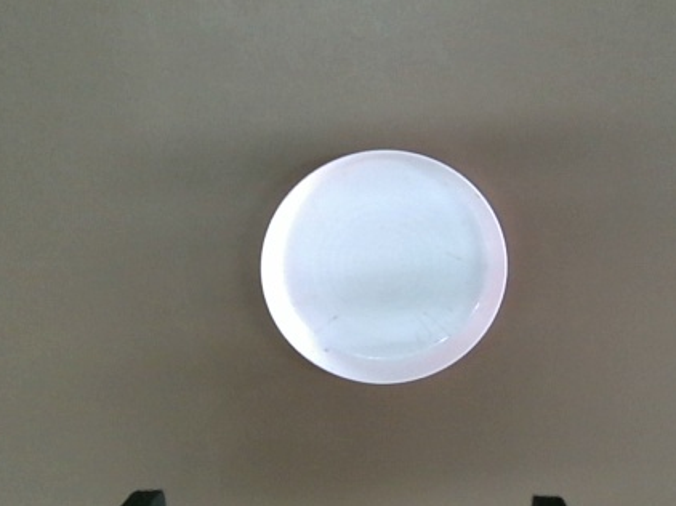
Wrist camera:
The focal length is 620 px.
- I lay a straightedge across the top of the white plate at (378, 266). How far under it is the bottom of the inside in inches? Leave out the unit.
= 0.6
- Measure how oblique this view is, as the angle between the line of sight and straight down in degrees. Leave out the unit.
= 16
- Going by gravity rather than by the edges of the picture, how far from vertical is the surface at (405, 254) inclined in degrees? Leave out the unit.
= 89
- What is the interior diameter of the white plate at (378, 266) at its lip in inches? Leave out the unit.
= 6.9
